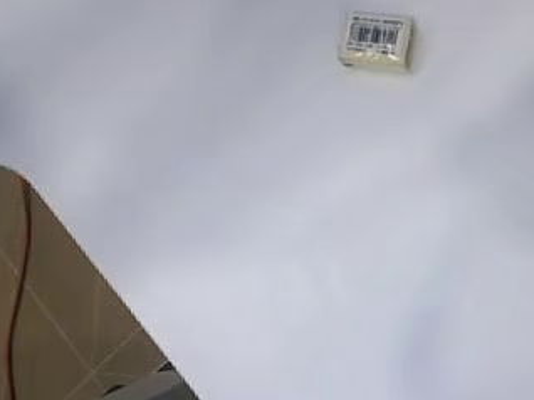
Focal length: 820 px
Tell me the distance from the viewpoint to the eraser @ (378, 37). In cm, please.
37.7 cm
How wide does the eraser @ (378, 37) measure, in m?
0.032 m
